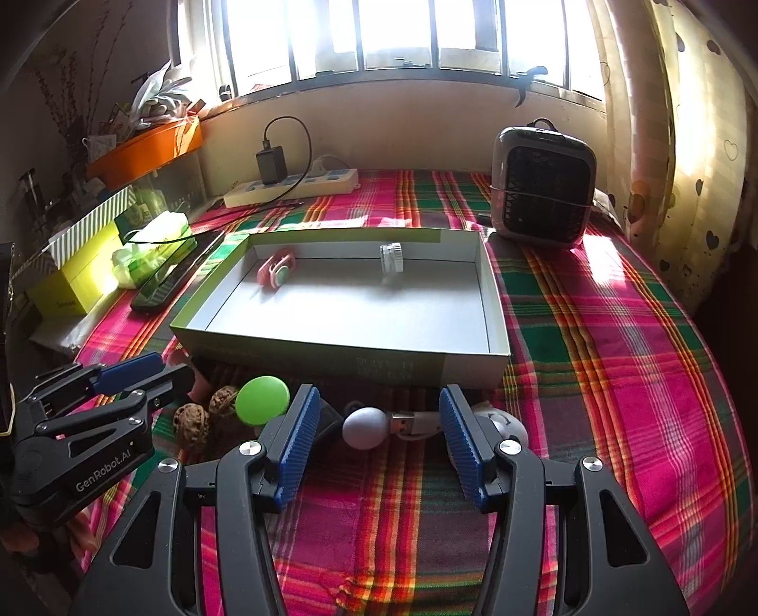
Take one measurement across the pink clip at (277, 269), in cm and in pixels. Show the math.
True size: about 4.4 cm
Edge pixels: (262, 286), (292, 253)
Size in pixels = sqrt((292 - 262)^2 + (286 - 253)^2) = 45 px
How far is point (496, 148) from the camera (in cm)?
24.9
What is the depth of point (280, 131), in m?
0.486
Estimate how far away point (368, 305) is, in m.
0.237
